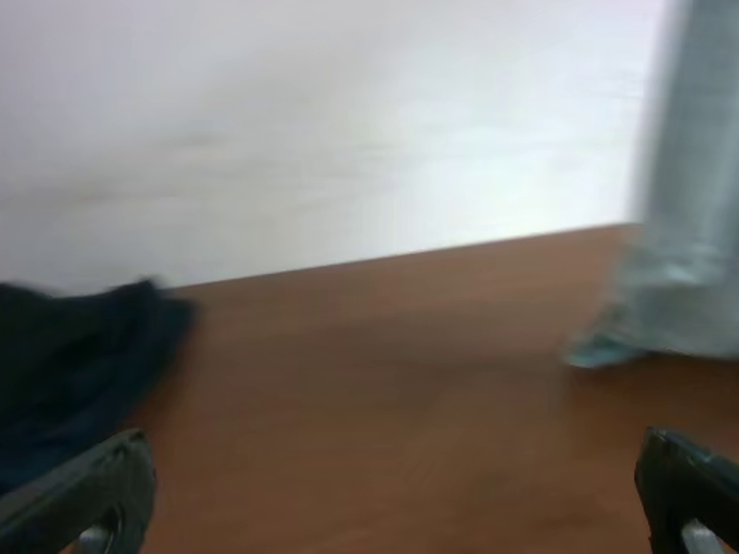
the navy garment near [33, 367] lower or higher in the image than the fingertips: higher
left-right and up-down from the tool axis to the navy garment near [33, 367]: 281mm left, then 156mm down
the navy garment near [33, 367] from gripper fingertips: 401mm
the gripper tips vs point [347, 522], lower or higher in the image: higher
